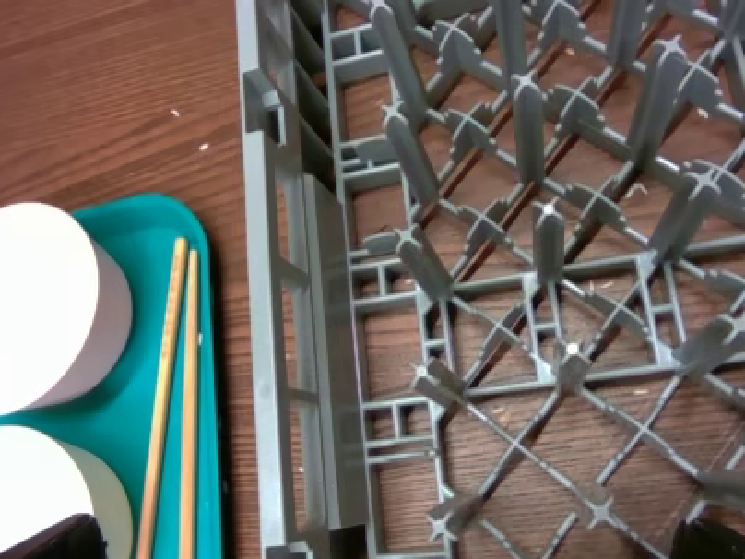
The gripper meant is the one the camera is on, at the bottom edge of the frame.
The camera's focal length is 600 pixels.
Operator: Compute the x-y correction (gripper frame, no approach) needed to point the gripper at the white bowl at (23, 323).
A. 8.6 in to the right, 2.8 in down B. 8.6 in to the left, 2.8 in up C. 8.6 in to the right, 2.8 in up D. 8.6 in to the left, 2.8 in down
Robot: D.
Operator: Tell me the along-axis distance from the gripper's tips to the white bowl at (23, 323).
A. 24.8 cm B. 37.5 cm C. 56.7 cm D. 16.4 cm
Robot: A.
